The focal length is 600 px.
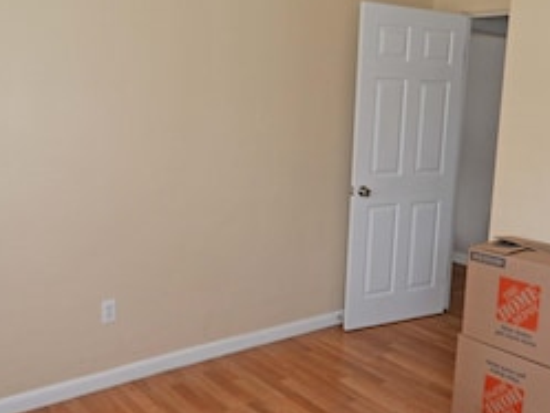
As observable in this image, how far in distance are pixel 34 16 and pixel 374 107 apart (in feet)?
6.27

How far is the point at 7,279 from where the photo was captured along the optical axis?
2.88 m

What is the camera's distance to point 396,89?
12.2 feet

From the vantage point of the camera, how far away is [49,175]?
2.90m

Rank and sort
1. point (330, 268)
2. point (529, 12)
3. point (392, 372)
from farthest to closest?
1. point (330, 268)
2. point (392, 372)
3. point (529, 12)

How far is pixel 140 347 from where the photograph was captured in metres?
3.30

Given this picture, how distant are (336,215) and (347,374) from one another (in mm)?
1069

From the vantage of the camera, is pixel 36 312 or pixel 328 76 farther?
pixel 328 76

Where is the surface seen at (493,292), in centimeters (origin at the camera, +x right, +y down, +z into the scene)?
(100, 39, 263)

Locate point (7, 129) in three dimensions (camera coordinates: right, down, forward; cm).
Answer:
(-114, -34, 277)

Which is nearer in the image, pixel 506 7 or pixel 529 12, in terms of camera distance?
pixel 529 12

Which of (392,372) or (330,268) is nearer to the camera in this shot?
(392,372)

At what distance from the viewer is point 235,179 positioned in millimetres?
3472

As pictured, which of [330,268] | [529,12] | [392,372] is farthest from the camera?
[330,268]

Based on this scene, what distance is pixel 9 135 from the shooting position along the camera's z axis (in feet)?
9.11

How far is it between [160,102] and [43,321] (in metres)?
1.19

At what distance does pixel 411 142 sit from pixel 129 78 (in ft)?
6.00

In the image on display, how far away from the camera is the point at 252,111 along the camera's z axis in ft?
11.4

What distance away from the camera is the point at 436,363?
11.3 ft

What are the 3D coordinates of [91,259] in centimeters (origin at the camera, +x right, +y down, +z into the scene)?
(-87, 26, 308)

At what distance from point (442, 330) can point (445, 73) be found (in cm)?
172

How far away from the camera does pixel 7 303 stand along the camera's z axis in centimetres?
290

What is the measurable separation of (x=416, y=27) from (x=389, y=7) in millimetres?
253
